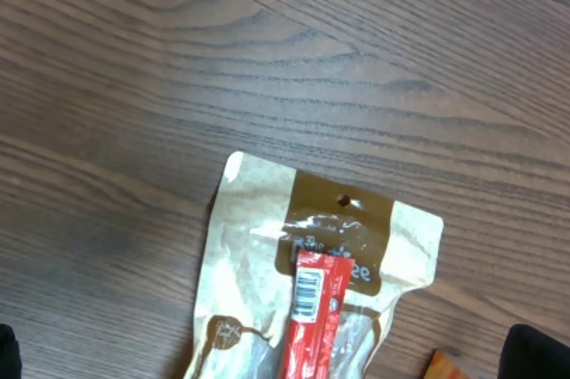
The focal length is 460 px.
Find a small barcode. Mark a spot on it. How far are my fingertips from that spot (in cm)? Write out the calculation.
Where the fingertips would meet: at (247, 350), depth ≈ 9.5 cm
Small barcode: at (308, 288), depth ≈ 26.4 cm
Ahead = object depth − fingertip depth = 26.4 − 9.5 = 16.9 cm
Right of the fingertips ≈ 3.3 cm
Down from the fingertips ≈ 2.4 cm
Distance = √(ahead² + right² + down²) = √(16.9² + 3.3² + 2.4²) = 17.4 cm
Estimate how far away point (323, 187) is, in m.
0.29
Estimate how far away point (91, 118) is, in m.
0.26
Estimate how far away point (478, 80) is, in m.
0.30
